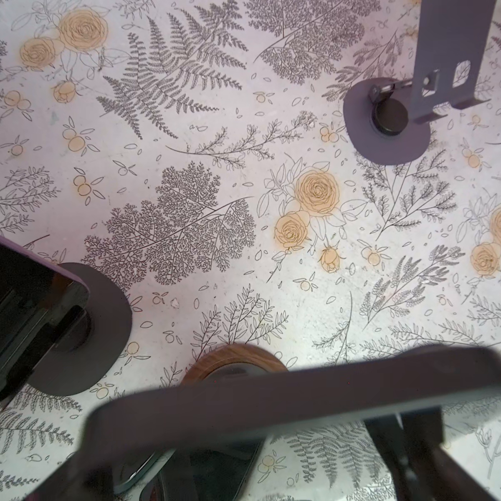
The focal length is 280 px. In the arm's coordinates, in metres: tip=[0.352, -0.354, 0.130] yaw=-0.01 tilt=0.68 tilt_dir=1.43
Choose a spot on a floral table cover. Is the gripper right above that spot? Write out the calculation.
Floral table cover: at (132, 132)
Spot straight below the gripper: (244, 373)
Offset right in the image: about -0.093 m
Offset up in the image: about 0.176 m
Image right, in the arm's axes = (cos(yaw), sin(yaw)) = (cos(-0.01), sin(-0.01)) = (1.000, -0.010)
Image up, in the arm's axes = (-sin(yaw), cos(yaw)) = (0.010, 1.000)
Move = offset right * image right + offset up * image up = -0.093 * (1.000, -0.010) + 0.176 * (0.010, 1.000) = (-0.091, 0.177) m
Target = tip + move = (0.352, -0.354) + (-0.091, 0.177) = (0.261, -0.177) m
Length of the move = sqrt((-0.091)^2 + 0.177^2) = 0.199 m
Lined up (within 0.02 m)? 0.199 >= 0.02, so no
